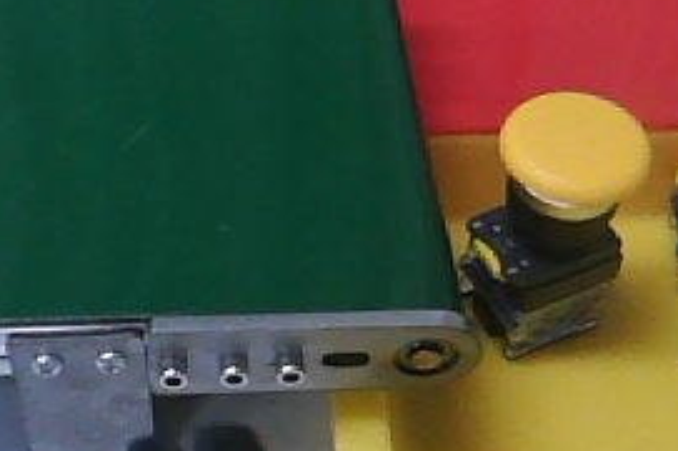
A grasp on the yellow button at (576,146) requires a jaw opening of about 3.6 cm.
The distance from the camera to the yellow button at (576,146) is 31.8 cm.
